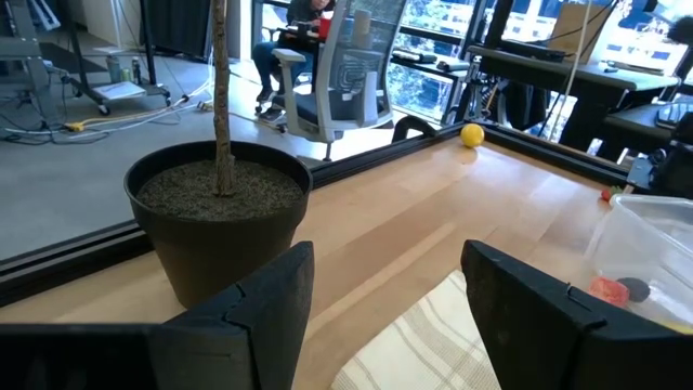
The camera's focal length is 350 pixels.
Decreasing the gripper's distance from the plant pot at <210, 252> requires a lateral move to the left.
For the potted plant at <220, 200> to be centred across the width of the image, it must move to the right.
